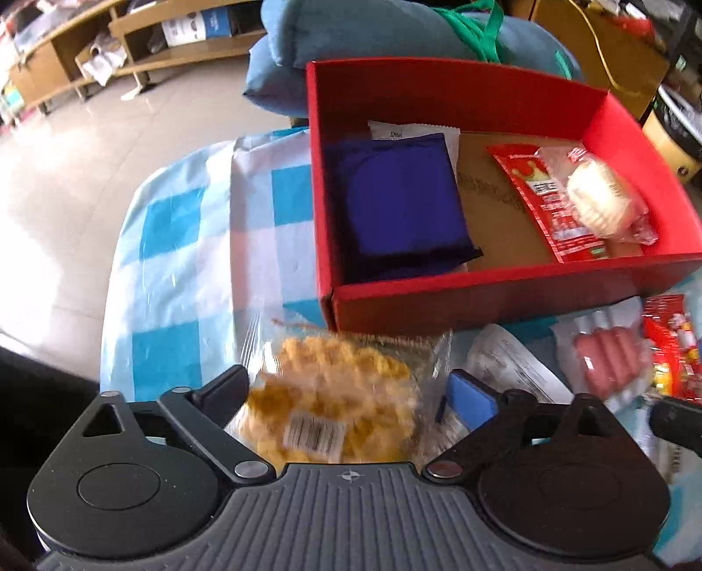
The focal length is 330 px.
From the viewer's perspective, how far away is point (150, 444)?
0.198 ft

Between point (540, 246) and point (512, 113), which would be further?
point (512, 113)

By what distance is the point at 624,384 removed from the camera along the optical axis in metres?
0.147

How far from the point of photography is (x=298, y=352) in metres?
0.145

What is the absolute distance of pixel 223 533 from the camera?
0.133 ft

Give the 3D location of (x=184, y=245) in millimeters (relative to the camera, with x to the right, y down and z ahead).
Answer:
(-116, -35, 205)

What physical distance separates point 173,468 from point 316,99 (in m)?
0.186

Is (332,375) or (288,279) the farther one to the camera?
(288,279)

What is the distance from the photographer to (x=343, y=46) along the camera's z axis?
193mm

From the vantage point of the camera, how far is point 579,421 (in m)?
0.071

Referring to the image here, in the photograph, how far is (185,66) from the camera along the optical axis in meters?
0.790

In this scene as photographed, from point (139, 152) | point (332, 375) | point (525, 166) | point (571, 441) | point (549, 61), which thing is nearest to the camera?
point (571, 441)

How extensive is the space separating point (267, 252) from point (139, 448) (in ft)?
0.511

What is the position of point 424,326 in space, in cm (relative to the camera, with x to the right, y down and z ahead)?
(3.6, 1.5, 15.6)

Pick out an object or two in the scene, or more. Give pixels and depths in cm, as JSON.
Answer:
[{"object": "red box", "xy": [505, 299], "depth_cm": 13.7}, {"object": "waffle packet", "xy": [334, 404], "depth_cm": 13.9}, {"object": "purple pouch", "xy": [399, 207], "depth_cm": 17.8}, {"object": "white packet", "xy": [413, 130], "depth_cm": 21.5}, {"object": "checked tablecloth", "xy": [184, 264], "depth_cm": 19.9}]

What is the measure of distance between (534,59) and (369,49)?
20.2cm

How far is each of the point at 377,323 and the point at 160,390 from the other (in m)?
0.138

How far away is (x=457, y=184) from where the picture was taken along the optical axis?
0.220 metres
